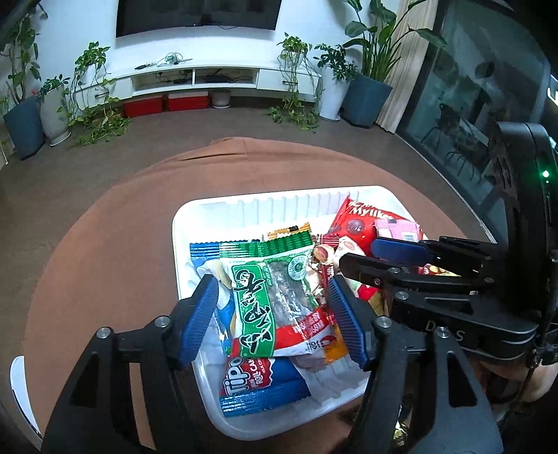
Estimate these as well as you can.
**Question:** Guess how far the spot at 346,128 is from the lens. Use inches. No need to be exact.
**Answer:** 74 in

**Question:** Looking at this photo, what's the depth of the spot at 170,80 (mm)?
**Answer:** 1388 mm

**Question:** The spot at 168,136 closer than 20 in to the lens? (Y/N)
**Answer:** N

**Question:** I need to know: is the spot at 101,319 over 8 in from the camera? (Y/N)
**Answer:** N

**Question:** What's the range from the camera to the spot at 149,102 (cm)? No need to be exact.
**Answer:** 137 cm

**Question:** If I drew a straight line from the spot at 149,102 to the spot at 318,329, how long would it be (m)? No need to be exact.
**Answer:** 1.96 m

